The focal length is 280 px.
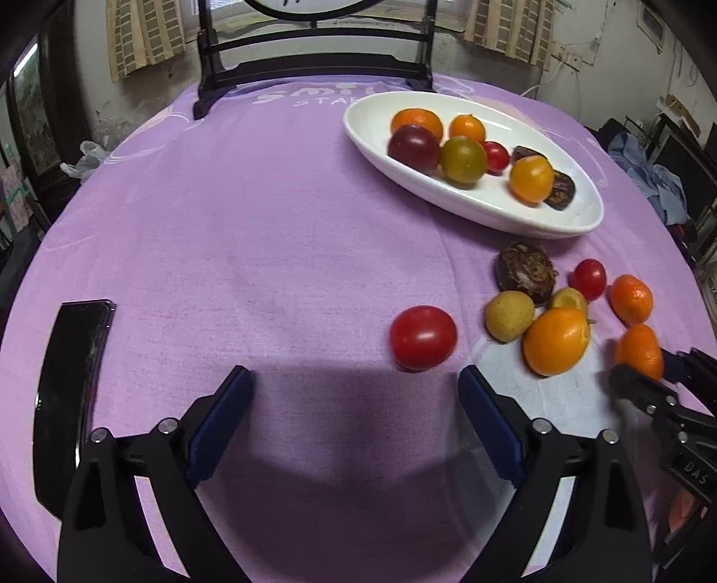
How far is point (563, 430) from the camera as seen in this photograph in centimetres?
10.2

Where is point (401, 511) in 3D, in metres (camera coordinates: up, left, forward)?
(-0.089, -0.019, 0.086)

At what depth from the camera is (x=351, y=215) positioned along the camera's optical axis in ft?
0.564

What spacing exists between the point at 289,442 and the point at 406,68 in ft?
1.555

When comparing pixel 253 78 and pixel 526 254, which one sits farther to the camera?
pixel 253 78

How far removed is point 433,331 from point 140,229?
21.4 cm

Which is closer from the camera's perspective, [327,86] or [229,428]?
[229,428]

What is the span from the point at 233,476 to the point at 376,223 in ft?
0.524

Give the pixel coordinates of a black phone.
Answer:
(67, 395)

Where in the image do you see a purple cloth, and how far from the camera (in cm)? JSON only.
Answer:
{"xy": [269, 224], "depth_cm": 16.4}

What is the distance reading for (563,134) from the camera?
30.7 cm

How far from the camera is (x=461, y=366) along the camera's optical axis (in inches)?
4.82

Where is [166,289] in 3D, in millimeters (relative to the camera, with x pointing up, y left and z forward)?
(4, 111, 136)

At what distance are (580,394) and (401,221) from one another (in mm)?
157

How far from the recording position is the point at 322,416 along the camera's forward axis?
108 mm

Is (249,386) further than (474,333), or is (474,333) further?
(474,333)

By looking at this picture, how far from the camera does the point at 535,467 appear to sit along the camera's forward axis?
49 mm

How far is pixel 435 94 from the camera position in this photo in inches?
10.31

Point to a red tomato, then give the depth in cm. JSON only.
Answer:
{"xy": [422, 337], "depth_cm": 10.8}

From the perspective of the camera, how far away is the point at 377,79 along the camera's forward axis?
344mm
